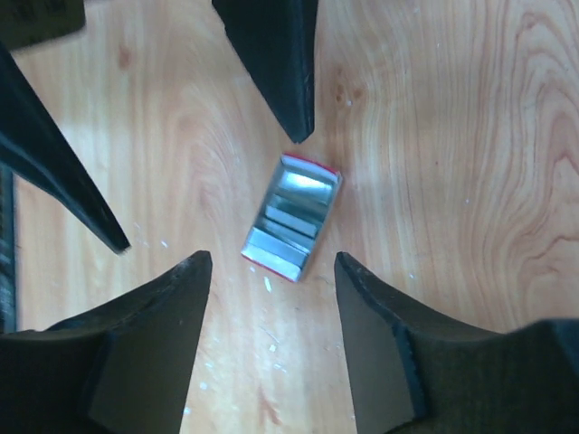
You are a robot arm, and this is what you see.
> How far away does the surface at column 335, row 13 sit from the point where this was shot?
[1] 0.35 m
[2] 0.21 m
2
> Could you figure out which of the surface at column 45, row 78 and the surface at column 215, row 158 is farther away?
[1] the surface at column 45, row 78
[2] the surface at column 215, row 158
1
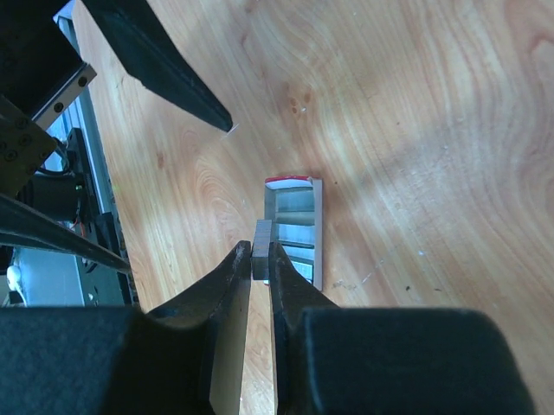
> How far away does the surface at column 209, row 105 sit from the point where this was shot?
[1] 0.17 m
[2] 0.35 m
1
> Could you figure out which of the surface at column 489, row 68 and the surface at column 80, row 372 is farther away?
[1] the surface at column 489, row 68
[2] the surface at column 80, row 372
1
